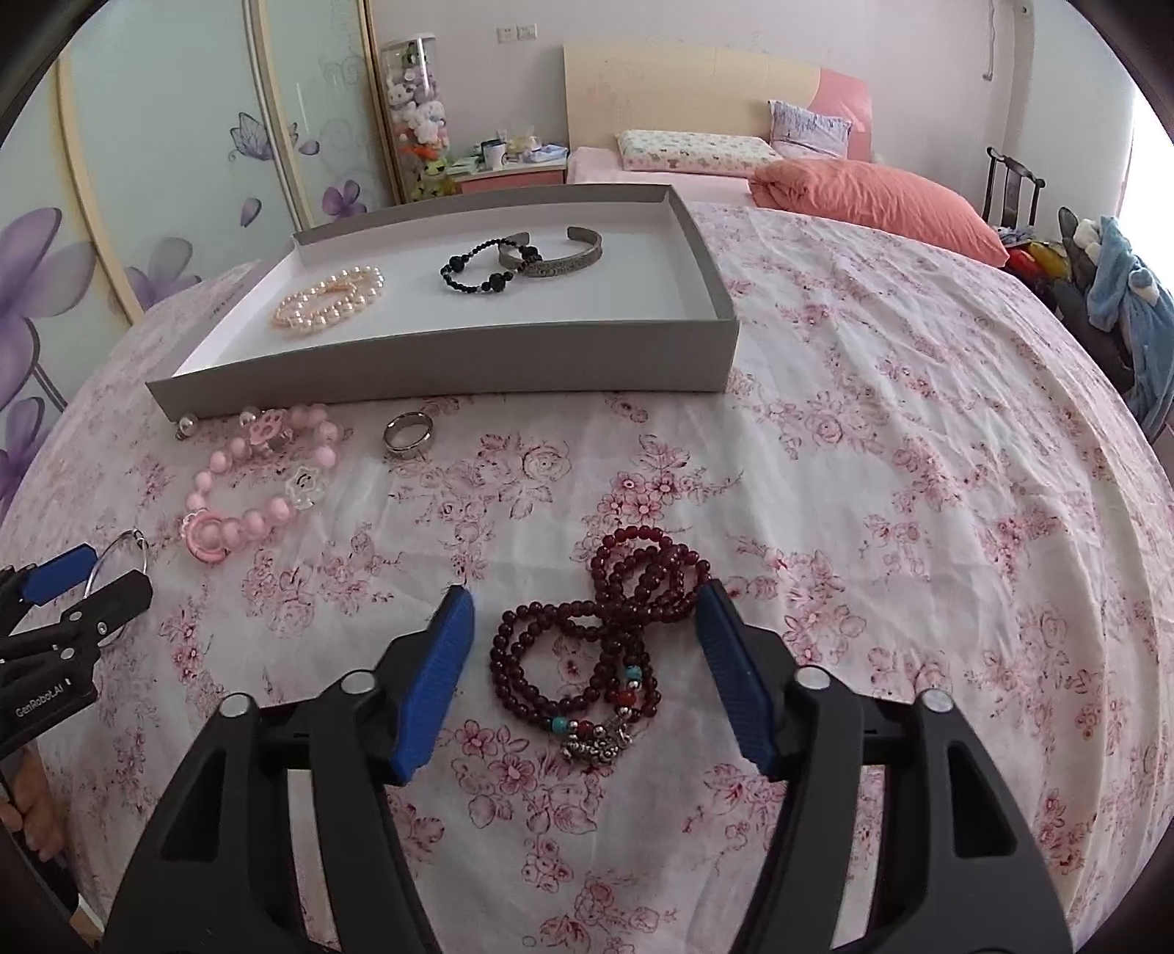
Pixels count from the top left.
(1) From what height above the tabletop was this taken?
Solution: 120 mm.
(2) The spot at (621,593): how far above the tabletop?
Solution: 0 mm.
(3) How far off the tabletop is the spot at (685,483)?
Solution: 0 mm.
